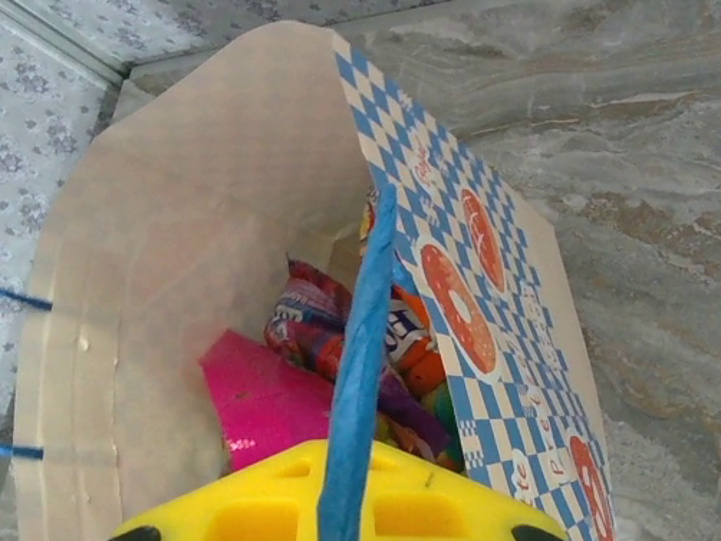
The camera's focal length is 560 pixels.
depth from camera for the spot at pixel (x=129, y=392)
~28.3 cm
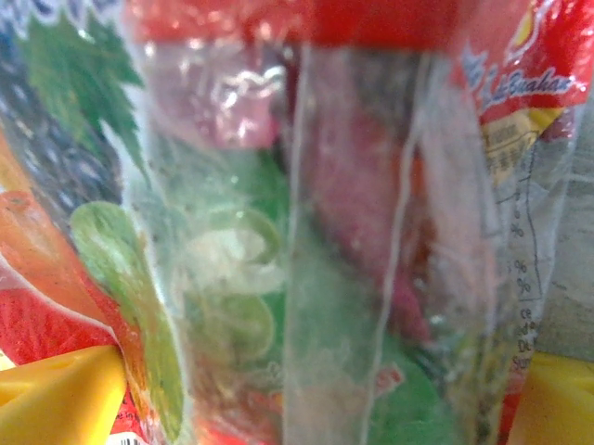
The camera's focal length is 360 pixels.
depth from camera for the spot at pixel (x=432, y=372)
~6.2 cm
